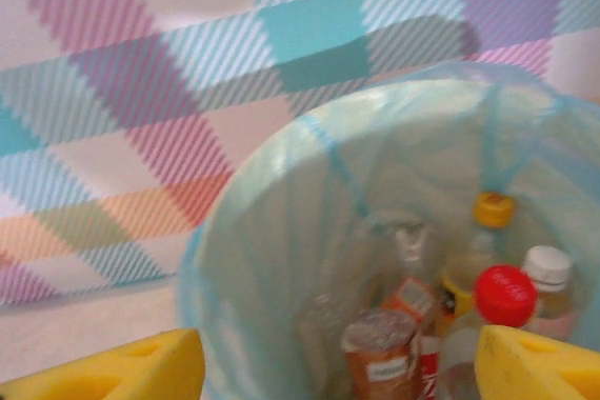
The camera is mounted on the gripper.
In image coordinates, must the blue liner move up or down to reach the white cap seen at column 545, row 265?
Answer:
down
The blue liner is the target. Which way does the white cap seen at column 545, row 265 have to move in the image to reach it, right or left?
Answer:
left
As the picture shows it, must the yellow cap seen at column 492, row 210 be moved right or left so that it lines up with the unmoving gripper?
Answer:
left
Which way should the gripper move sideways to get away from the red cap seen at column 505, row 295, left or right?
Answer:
left
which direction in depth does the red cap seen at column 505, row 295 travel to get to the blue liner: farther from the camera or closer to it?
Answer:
farther
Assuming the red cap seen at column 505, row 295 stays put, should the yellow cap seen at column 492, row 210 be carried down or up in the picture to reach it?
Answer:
down
